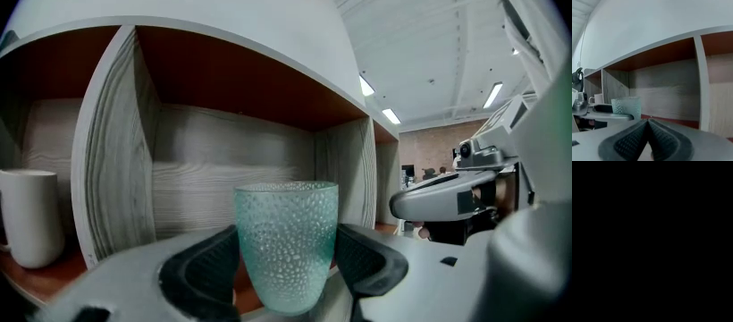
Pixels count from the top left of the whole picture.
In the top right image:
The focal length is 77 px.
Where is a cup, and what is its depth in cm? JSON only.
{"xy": [626, 105], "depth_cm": 16.0}
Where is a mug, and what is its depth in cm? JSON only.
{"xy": [597, 98], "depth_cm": 36.2}
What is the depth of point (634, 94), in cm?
35.5
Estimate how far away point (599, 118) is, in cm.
11.5
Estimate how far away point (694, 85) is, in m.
0.22
